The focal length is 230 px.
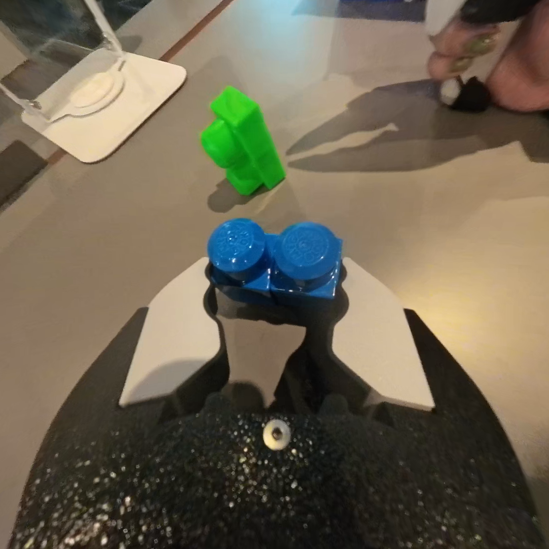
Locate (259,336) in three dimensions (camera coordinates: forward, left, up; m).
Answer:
(0.152, 0.010, -0.041)

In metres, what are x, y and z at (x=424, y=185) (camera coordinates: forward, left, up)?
(0.166, -0.108, 0.064)

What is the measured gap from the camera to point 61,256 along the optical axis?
8.46 inches

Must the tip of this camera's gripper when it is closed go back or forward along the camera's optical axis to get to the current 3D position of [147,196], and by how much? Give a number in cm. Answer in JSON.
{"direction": "forward", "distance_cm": 7.7}

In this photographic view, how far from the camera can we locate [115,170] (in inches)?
9.67

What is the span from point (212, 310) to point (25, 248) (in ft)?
0.849

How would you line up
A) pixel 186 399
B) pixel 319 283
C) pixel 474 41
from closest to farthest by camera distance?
pixel 186 399
pixel 319 283
pixel 474 41

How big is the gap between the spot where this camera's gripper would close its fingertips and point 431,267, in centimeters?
9.8

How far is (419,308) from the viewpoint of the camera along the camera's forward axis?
0.138 meters

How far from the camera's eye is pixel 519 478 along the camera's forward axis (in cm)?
4.7

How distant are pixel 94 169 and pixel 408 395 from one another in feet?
1.104

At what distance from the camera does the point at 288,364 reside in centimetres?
14.1

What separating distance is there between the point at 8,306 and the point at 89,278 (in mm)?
83

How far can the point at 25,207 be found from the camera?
254mm

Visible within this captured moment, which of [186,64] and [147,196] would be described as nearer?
[147,196]

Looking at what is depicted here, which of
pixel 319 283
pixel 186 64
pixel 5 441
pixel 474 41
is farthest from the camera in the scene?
pixel 186 64

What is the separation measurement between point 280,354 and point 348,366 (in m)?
0.082

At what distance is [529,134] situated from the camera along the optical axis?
0.163 m

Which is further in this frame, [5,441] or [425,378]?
[5,441]

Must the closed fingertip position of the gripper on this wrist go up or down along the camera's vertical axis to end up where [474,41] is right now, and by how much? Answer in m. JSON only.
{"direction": "up", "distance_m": 0.131}

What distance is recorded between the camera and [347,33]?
0.249 m

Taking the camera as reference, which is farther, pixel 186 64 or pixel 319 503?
pixel 186 64

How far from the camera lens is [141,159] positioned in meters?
0.244

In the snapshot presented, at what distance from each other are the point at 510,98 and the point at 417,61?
95 mm

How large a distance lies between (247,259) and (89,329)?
6.44 inches

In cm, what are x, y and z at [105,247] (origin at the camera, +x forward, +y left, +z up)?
(20.8, 15.3, 2.5)

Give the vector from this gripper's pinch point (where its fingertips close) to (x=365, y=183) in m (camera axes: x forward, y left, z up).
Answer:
(0.033, -0.069, 0.061)
